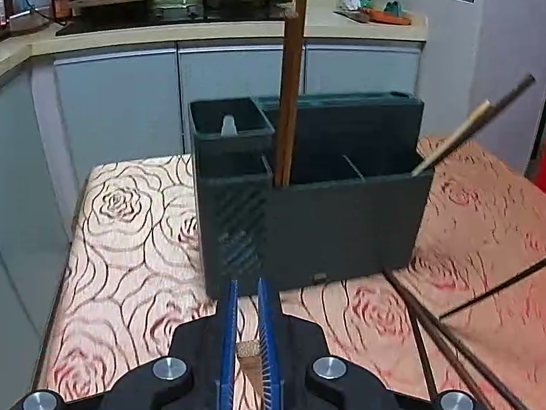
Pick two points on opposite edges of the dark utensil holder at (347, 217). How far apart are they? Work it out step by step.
Real span ≈ 17.0 cm
Edge pixels: (306, 96), (323, 281)
Apparent span = √((323 − 306)² + (281 − 96)²) = 186 px
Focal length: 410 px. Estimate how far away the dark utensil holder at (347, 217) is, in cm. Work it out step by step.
Depth = focal length × real span / apparent span = 410 × 17.0 / 186 = 37.5 cm
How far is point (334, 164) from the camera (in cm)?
36.3
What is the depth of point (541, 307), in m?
0.33
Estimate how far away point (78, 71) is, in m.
1.08
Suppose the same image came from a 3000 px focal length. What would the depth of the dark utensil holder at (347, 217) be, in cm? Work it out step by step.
Depth = focal length × real span / apparent span = 3000 × 17.0 / 186 = 274.2 cm
